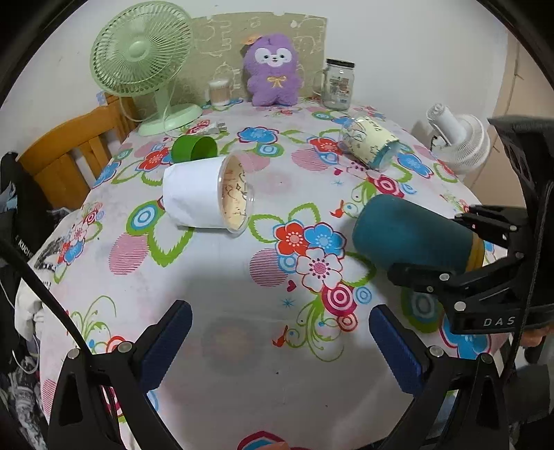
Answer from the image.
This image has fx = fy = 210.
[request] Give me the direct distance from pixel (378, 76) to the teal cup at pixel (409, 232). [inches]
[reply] 27.9 inches
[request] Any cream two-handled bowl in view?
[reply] no
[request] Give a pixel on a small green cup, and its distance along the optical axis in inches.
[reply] (194, 148), 9.7 inches
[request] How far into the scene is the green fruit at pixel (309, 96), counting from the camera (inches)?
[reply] I can't see the green fruit here.
